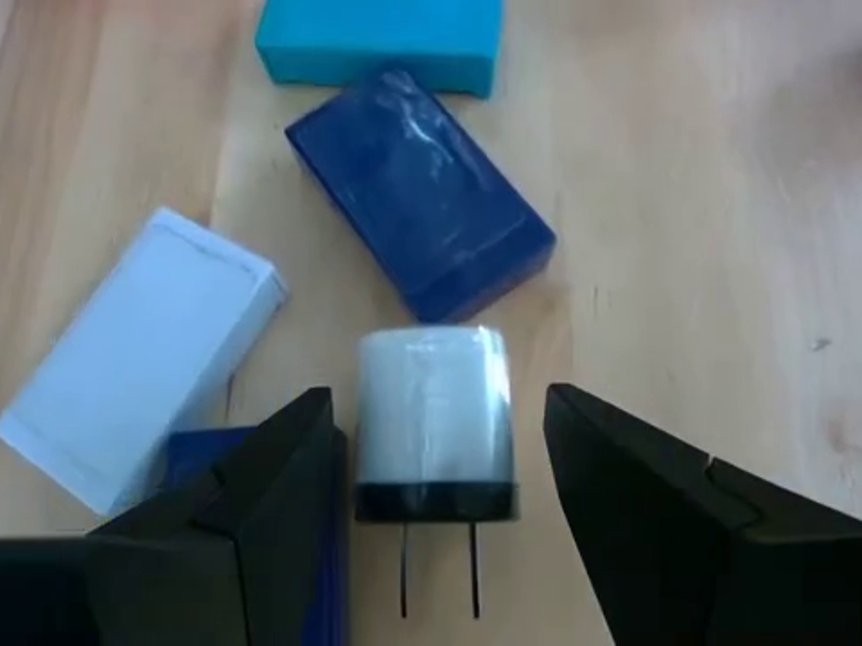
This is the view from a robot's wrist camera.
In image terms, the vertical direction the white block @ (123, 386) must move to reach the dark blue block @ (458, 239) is up.
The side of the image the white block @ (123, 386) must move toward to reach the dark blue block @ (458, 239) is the right.
